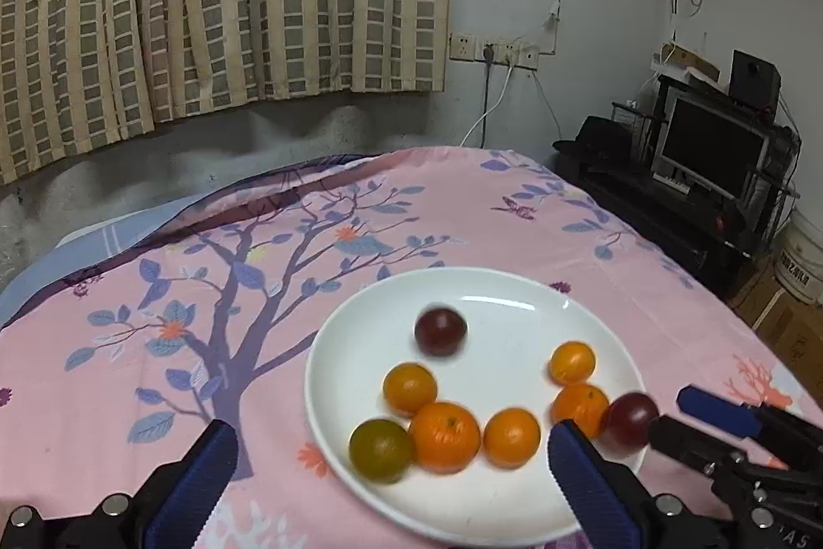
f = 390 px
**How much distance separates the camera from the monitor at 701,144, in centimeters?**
Looks like 97.4 cm.

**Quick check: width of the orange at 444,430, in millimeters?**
40 mm or so.

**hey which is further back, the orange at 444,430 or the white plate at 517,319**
The white plate is further.

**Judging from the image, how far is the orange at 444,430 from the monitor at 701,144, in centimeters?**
Approximately 152.7 cm.

